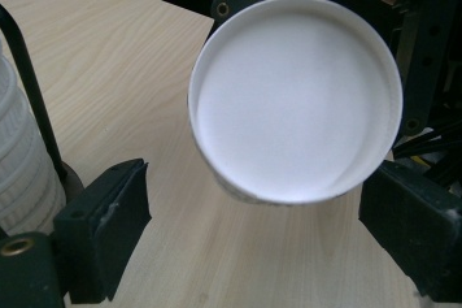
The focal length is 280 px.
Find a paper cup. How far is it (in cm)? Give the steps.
Pixel: (296, 99)
Endpoints: (188, 102), (401, 102)
Span in pixels = 401 - 188 = 213 px
Physical span ≈ 5.9 cm
Depth = focal length × physical span / span in pixels = 280 × 5.9 / 213 = 7.8 cm
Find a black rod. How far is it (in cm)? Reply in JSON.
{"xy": [9, 30], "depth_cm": 11.9}
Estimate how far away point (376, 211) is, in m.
0.082
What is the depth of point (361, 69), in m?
0.081
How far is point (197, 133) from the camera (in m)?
0.081
